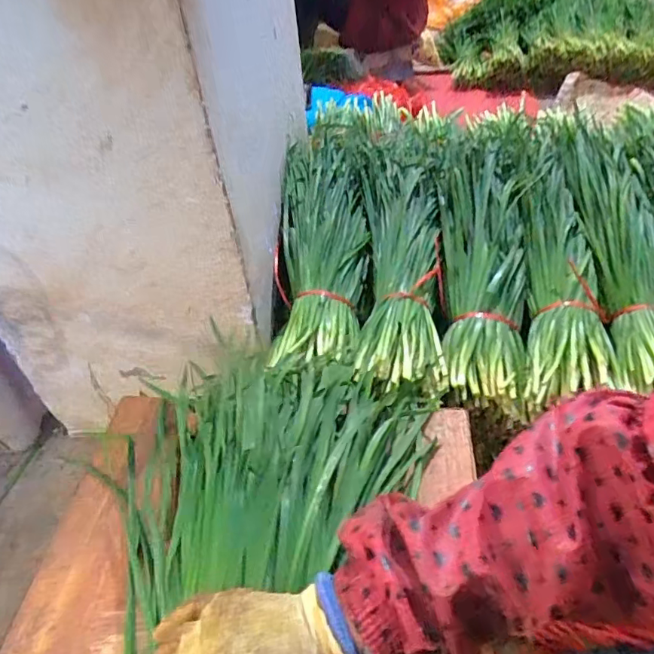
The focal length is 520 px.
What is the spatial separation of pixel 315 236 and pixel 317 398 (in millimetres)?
271

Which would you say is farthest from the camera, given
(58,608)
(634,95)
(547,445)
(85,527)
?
(634,95)

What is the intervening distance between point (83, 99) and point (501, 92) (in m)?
1.382

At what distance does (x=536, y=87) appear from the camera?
4.752ft

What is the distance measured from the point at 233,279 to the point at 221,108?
48.9 centimetres

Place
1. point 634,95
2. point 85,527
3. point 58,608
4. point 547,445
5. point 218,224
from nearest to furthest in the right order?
1. point 547,445
2. point 58,608
3. point 85,527
4. point 218,224
5. point 634,95

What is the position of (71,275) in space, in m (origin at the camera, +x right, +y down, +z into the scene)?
(-0.306, -0.062, 0.619)

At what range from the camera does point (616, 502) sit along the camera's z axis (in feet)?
0.971

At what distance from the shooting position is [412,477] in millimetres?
481

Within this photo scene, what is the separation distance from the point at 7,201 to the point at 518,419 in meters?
0.605

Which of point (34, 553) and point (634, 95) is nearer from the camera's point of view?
point (34, 553)

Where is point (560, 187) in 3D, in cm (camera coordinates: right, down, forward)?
(31.7, -19.0, 70.2)

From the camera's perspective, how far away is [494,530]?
1.018 feet

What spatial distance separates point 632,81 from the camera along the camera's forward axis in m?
1.502

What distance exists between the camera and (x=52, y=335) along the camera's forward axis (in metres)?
0.696

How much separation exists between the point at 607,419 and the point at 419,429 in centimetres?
23.3

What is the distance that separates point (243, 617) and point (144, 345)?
0.455 metres

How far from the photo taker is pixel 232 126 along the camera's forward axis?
3.403 feet

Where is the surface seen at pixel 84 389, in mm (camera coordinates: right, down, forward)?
(-362, 93, 770)

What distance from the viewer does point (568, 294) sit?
62.6 cm

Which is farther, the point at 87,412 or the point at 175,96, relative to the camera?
the point at 87,412

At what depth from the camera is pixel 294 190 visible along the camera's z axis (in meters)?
0.778
